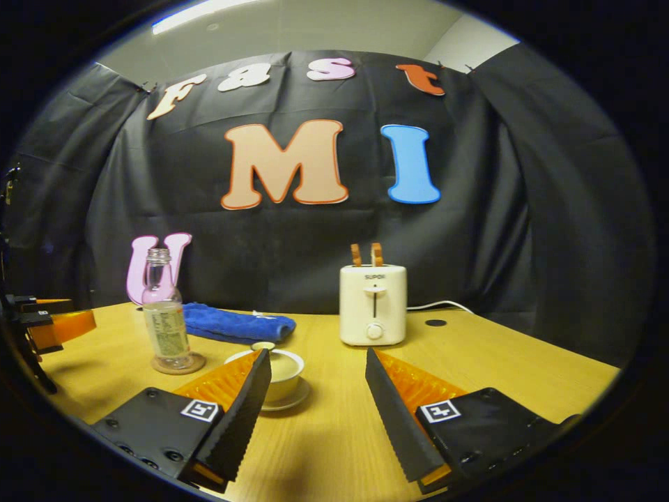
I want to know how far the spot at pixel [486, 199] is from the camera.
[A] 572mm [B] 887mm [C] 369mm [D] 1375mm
A
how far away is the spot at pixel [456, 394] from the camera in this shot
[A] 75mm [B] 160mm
A
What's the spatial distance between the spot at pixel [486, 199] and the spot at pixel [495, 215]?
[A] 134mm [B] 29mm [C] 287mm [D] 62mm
D
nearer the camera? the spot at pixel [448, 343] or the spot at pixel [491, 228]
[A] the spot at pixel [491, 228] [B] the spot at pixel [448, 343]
B
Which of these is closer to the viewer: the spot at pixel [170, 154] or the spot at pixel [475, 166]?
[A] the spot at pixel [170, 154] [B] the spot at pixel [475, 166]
B
